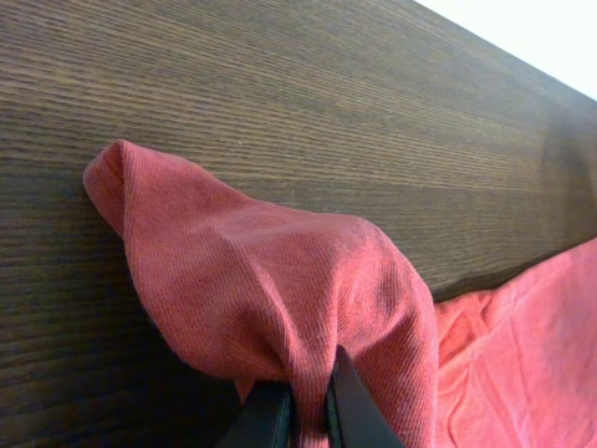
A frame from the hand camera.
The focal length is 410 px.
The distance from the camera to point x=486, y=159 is 0.30 metres.
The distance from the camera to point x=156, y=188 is 0.12 metres.
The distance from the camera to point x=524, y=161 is 0.34 metres.
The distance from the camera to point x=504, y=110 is 0.34 metres.
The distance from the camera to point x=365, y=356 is 0.11 metres.
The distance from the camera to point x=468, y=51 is 0.33 metres.
